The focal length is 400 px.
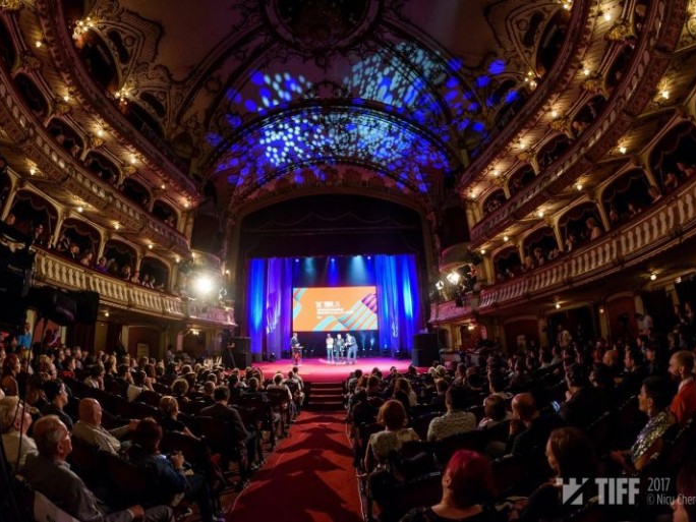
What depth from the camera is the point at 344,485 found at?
468 cm

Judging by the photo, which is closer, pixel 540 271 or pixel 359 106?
pixel 540 271

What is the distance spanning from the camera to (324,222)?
853 inches

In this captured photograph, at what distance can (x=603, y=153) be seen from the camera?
9.88 meters

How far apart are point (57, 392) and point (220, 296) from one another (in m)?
15.5

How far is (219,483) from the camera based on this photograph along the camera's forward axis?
466cm

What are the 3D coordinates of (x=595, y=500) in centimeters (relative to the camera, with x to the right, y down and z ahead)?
(104, 101, 171)

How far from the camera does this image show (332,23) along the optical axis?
49.9 ft

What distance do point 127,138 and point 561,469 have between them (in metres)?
15.0

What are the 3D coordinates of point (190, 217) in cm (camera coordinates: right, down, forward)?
(-732, -203, 1843)

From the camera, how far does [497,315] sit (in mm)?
16743

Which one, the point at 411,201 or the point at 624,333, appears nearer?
the point at 624,333

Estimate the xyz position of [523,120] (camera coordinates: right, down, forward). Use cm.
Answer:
(578, -463, 1329)

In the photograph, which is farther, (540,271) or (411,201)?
(411,201)

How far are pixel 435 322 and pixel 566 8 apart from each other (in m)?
13.1

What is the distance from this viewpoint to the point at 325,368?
16.2m

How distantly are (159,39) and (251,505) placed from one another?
1563cm

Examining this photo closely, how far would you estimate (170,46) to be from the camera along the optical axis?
14.6 metres

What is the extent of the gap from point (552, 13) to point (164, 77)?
544 inches

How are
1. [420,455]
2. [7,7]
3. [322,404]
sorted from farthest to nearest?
[322,404]
[7,7]
[420,455]

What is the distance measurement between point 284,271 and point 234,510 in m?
20.6

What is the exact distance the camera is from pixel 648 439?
2.83 meters

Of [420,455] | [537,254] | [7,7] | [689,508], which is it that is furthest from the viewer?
[537,254]
